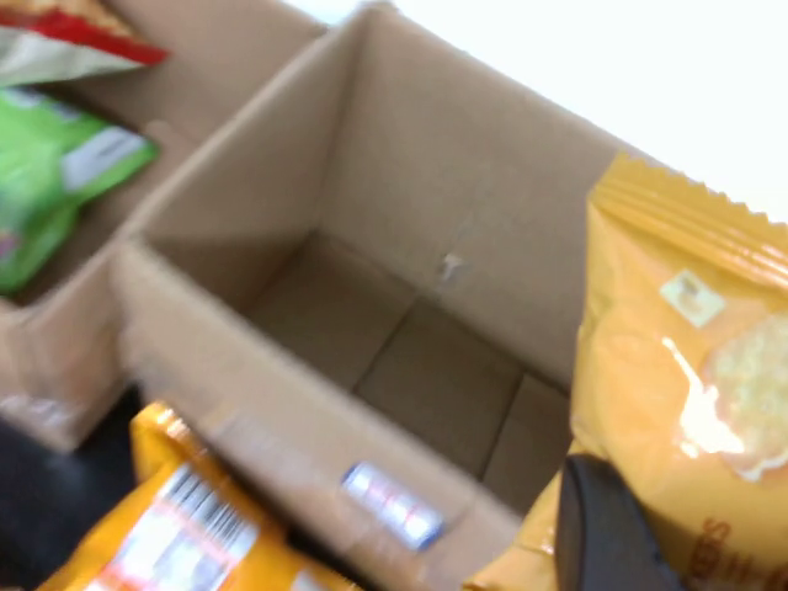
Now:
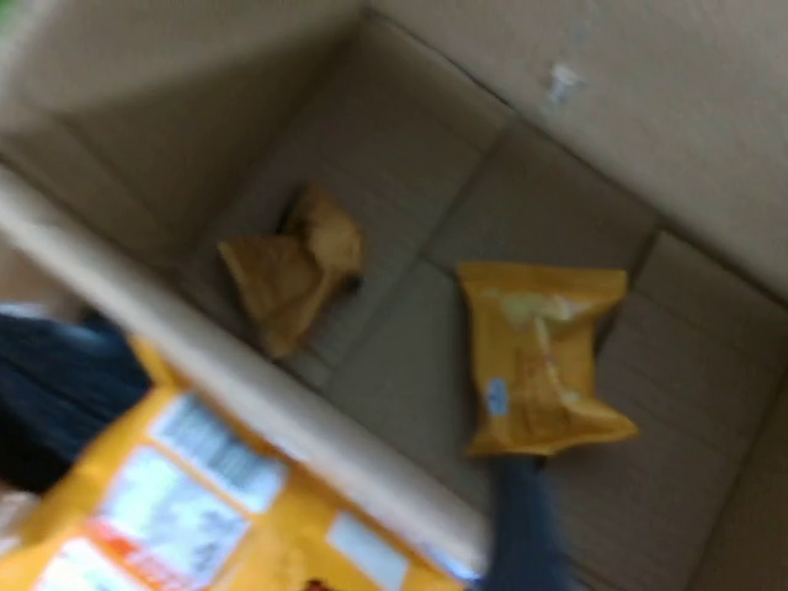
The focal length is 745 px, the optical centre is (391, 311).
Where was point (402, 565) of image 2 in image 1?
out of view
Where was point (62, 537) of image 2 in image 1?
out of view
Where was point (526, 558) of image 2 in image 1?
on the gripper
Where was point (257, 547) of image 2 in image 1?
out of view
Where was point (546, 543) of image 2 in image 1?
on the gripper
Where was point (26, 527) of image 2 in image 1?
out of view
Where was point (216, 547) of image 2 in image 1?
out of view
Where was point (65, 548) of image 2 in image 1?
out of view
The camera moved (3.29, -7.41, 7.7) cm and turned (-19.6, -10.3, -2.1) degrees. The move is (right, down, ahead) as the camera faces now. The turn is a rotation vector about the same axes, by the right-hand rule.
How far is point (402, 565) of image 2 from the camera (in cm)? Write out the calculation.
Match in image 1: out of view, so can't triangulate
Estimated depth ≈ 30.1 cm
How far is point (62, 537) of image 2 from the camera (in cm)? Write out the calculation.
Match in image 1: out of view, so can't triangulate
Estimated depth ≈ 27.4 cm
